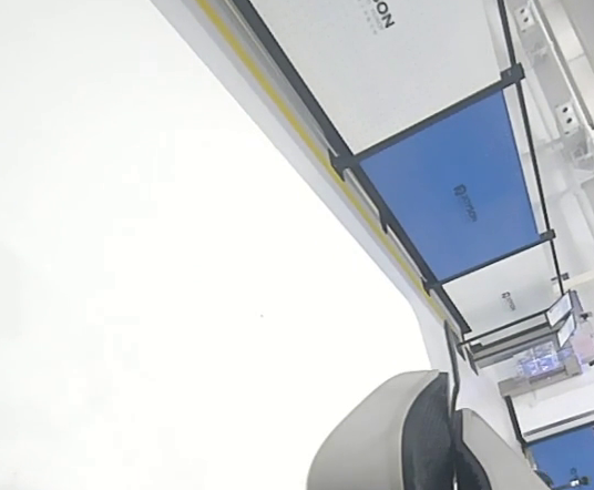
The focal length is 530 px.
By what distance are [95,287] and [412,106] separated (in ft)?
7.71

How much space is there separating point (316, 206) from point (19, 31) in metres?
0.29

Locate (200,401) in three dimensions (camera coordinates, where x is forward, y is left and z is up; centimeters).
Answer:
(27.8, 5.2, -8.2)

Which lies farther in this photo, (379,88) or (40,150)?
(379,88)

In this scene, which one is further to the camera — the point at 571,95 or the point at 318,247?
the point at 571,95

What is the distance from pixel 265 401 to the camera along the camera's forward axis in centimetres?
32.6

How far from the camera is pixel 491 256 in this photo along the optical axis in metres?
3.26

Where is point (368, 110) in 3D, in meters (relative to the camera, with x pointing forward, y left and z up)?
(2.444, -0.328, 0.562)

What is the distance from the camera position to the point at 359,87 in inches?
93.08

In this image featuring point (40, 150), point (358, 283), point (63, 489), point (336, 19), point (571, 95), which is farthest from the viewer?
point (571, 95)

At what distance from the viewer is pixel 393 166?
2.68 metres

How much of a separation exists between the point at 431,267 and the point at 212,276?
3076 mm

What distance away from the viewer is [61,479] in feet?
0.64

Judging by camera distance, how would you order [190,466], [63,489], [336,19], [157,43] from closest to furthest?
[63,489] → [190,466] → [157,43] → [336,19]

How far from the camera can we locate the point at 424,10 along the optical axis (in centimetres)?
214.8

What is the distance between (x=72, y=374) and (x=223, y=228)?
177 mm

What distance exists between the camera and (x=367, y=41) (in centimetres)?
222.8

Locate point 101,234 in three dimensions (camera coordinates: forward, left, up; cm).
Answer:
(28.6, 8.8, 0.0)

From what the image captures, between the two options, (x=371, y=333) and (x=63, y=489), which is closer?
(x=63, y=489)

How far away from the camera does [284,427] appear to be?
1.080ft

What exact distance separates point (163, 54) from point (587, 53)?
23.965 feet

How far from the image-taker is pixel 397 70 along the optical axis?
7.586 ft
